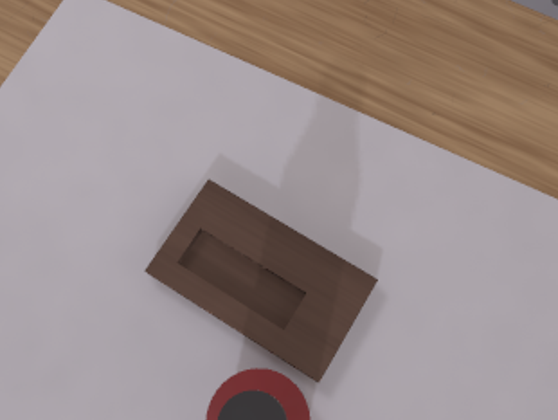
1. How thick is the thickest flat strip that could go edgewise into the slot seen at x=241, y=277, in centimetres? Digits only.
2.8
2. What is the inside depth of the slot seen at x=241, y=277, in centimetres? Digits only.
0.8
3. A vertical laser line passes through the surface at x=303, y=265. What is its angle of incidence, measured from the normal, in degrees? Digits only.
0
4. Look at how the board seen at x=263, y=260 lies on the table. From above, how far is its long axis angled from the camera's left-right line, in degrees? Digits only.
32
